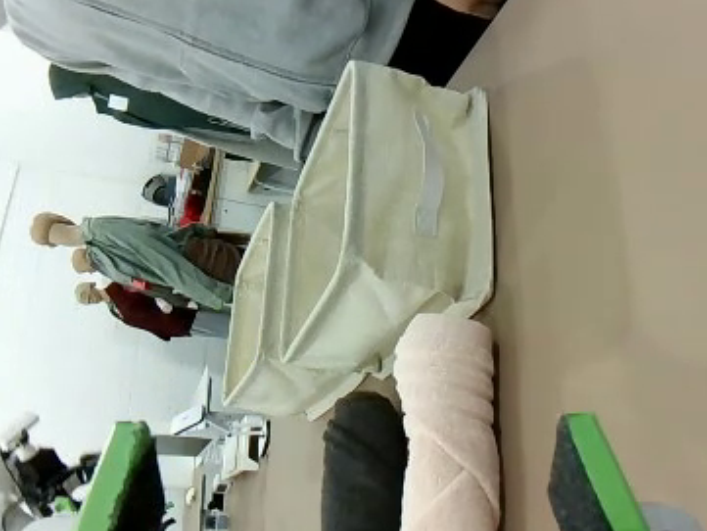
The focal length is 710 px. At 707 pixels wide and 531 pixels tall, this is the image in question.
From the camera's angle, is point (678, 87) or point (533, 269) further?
point (533, 269)

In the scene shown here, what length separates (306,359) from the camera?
728 mm

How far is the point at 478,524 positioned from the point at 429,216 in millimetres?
242

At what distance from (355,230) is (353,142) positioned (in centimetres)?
8.1

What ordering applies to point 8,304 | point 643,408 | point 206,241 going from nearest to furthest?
point 643,408 < point 206,241 < point 8,304

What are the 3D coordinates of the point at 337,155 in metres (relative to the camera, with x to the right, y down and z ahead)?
(-0.016, -0.112, 0.721)

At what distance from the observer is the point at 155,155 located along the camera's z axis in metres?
4.68

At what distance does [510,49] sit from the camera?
0.62 meters

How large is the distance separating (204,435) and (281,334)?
198.0 cm

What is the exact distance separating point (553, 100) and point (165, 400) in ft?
15.16

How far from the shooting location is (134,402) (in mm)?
4684

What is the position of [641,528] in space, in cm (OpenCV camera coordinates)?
(4.5, 4.2, 10.1)

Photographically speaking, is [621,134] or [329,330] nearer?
[621,134]

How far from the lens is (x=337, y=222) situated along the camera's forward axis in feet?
2.47

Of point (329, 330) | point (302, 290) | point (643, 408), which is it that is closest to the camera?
point (643, 408)

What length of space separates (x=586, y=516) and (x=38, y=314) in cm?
498.8

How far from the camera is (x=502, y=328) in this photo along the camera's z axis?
55.6cm

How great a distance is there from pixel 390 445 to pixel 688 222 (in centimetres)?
39.3

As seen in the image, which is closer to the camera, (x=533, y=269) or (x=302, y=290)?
(x=533, y=269)

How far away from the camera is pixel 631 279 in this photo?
409 millimetres

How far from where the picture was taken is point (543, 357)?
1.612 ft

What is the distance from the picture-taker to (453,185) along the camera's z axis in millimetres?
588

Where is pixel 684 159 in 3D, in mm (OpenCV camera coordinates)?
(191, -61, 377)
